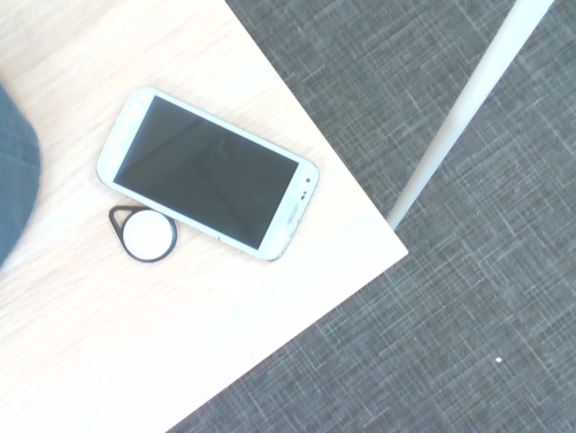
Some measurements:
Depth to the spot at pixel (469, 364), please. 1205 millimeters
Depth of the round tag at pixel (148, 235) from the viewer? 439 millimeters
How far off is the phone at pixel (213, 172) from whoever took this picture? 432 millimeters
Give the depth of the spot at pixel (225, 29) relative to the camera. 443 millimeters
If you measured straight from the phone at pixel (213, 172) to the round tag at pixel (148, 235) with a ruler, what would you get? 57 millimeters
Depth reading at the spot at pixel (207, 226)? 432 millimeters
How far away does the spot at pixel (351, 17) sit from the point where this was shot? 1246 millimeters
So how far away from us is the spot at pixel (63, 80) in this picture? 448 millimeters
